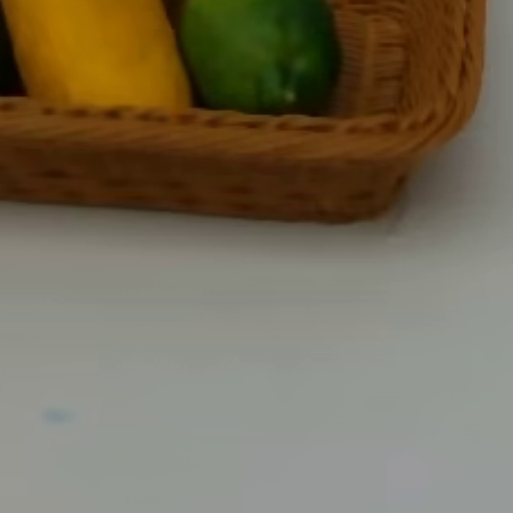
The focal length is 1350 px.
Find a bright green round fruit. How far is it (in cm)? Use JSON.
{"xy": [259, 30], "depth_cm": 52.3}
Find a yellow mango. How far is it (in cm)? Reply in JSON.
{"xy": [95, 41], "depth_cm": 51.6}
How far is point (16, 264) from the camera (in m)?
0.526
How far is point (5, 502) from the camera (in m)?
0.448
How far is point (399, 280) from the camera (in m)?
0.523
